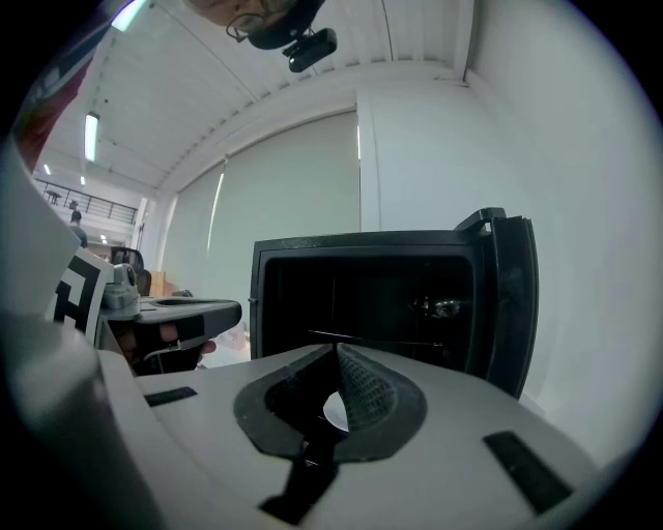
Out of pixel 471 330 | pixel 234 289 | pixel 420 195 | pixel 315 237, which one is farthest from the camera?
pixel 234 289

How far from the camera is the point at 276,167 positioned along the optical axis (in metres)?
1.33

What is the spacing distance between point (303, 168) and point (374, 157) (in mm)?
654

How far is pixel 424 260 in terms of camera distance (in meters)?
0.20

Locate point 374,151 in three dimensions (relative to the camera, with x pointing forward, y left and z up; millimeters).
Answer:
(866, -261, 734)

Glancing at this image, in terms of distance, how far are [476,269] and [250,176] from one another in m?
1.95

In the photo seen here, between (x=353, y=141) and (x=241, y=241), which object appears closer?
(x=353, y=141)

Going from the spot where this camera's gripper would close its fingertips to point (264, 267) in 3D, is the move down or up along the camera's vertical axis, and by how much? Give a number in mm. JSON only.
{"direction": "up", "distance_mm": 48}

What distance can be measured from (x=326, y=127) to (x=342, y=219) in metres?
1.01

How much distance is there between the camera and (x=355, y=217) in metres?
1.02

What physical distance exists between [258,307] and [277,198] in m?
1.26

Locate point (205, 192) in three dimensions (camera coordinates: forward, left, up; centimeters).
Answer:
(178.6, 187.6, 107.0)

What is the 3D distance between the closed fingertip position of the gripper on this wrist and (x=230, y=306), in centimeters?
11.4

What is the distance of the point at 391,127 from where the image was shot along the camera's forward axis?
0.84 meters

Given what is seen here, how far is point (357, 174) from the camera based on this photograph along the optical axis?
1046mm

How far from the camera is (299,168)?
4.037 ft

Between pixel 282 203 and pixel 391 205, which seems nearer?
pixel 391 205

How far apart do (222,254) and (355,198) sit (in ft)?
4.75

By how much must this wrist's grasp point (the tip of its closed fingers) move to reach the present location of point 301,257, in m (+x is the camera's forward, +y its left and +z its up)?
(0.141, 0.045, 0.066)

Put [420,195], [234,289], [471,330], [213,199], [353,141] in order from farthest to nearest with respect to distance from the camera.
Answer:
[213,199] > [234,289] > [353,141] > [420,195] > [471,330]

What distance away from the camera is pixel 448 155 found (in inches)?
27.92

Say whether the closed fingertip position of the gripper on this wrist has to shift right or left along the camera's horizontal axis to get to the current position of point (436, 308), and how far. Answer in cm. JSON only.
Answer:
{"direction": "right", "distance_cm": 16.5}

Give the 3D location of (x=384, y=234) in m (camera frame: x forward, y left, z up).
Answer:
(0.207, -0.070, 0.042)

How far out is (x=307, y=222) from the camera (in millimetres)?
1137

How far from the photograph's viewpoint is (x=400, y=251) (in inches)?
7.74

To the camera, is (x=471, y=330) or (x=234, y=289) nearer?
(x=471, y=330)

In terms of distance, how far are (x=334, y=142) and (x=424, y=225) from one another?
1059mm
